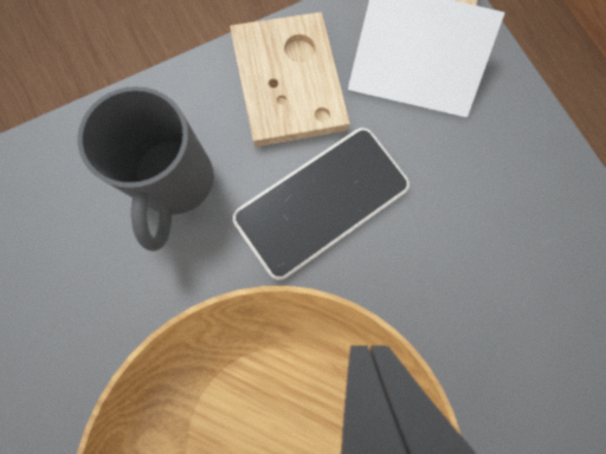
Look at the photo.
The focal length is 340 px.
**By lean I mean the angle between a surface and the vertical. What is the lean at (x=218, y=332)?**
~47 degrees.

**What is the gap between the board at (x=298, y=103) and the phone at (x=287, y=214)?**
~0.6cm.

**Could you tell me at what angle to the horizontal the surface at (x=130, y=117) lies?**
~90 degrees.

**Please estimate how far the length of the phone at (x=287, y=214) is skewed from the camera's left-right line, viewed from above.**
~36 degrees.

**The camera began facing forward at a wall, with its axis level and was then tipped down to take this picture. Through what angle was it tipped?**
~80 degrees.

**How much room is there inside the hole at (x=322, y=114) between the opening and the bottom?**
~0.7cm.

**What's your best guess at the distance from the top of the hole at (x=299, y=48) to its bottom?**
~0.9cm.

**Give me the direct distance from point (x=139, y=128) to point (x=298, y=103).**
~13.6cm.

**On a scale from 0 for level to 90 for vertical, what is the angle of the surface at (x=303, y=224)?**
~0 degrees.

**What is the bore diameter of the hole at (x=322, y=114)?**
~1.5cm.

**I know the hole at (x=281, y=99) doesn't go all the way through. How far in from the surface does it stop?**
~0.5cm.

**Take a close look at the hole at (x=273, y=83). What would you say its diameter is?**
~1.0cm.

